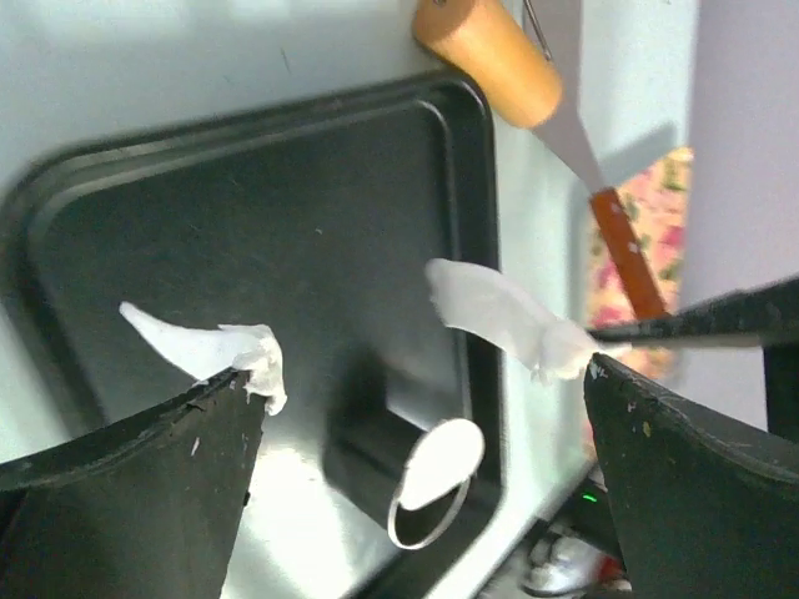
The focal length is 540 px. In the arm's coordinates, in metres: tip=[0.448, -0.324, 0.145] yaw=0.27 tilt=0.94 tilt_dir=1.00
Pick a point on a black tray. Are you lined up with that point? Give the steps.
Black tray: pixel (270, 217)
Going straight down, the gripper lands at: (215, 283)
Gap right in the image ≈ 0.029 m
Gap up in the image ≈ 0.025 m
Image right, in the arm's axes = (cos(yaw), sin(yaw)) = (cos(0.27), sin(0.27)) = (0.964, 0.267)
Image up, in the arm's axes = (-sin(yaw), cos(yaw)) = (-0.267, 0.964)
Move = gap right * image right + gap up * image up = 0.029 * (0.964, 0.267) + 0.025 * (-0.267, 0.964) = (0.021, 0.032) m
Goal = tip + move = (0.448, -0.324) + (0.021, 0.032) = (0.469, -0.292) m
Length of the move = sqrt(0.021^2 + 0.032^2) = 0.038 m
Lined up (within 0.02 m)? 0.038 >= 0.02, so no
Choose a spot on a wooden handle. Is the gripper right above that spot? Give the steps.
Wooden handle: pixel (468, 30)
Going straight down, the gripper lands at: (215, 283)
Gap right in the image ≈ 0.123 m
Gap up in the image ≈ 0.110 m
Image right, in the arm's axes = (cos(yaw), sin(yaw)) = (cos(0.27), sin(0.27)) = (0.964, 0.267)
Image up, in the arm's axes = (-sin(yaw), cos(yaw)) = (-0.267, 0.964)
Move = gap right * image right + gap up * image up = 0.123 * (0.964, 0.267) + 0.110 * (-0.267, 0.964) = (0.089, 0.139) m
Goal = tip + move = (0.448, -0.324) + (0.089, 0.139) = (0.537, -0.185) m
Length of the move = sqrt(0.089^2 + 0.139^2) = 0.165 m
Lined up (within 0.02 m)? 0.165 >= 0.02, so no
